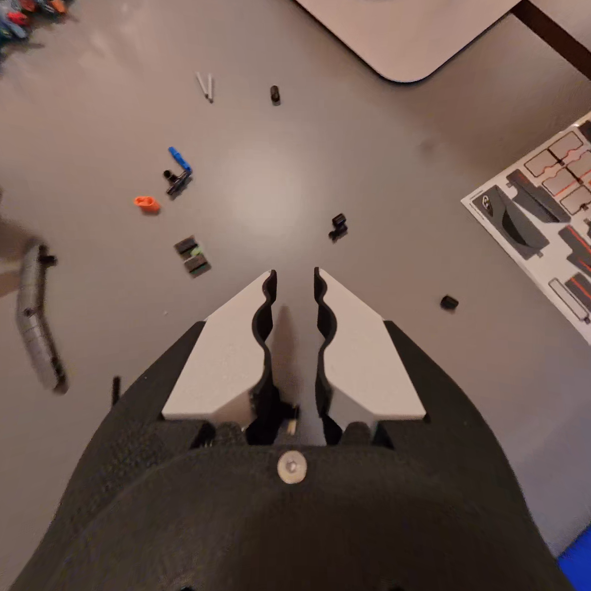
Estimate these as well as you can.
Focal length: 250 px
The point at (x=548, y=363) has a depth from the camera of 16 cm.
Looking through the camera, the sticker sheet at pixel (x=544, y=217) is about 18 cm away.
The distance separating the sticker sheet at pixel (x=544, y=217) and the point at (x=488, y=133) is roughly 8 cm.
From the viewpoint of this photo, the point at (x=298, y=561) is 4 cm away.
